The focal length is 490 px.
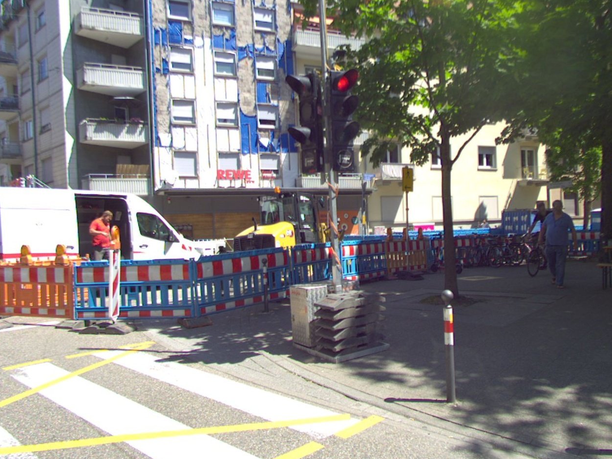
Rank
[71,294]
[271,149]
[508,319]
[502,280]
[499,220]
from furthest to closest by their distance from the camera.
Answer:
[499,220], [271,149], [502,280], [71,294], [508,319]

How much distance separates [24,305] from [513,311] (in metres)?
8.75

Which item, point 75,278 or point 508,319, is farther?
point 75,278

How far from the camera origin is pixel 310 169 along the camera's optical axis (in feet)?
100

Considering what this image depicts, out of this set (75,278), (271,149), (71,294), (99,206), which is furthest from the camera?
(271,149)

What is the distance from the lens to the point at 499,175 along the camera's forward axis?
112 ft

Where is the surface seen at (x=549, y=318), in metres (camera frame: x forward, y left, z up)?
(6.92, -3.49, -1.24)

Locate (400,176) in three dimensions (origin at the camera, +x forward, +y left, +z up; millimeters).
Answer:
(30133, -5887, 3180)

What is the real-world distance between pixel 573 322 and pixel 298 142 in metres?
23.4

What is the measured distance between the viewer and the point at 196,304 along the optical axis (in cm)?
1063

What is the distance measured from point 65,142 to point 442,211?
2289 centimetres

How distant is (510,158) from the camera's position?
34.6 m

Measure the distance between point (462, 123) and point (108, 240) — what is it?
330 inches

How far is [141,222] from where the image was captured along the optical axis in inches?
484

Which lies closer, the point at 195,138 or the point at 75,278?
the point at 75,278

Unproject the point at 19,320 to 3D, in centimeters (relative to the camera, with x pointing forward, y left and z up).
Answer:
(925, 539, -166)

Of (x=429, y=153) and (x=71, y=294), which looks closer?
(x=429, y=153)

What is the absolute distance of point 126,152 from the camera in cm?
2721

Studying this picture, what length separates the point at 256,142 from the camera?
27840mm

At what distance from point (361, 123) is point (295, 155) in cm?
2371

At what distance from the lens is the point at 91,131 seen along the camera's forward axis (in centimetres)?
2484

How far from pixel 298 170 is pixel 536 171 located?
17613 mm

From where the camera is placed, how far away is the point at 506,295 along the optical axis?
30.3 feet
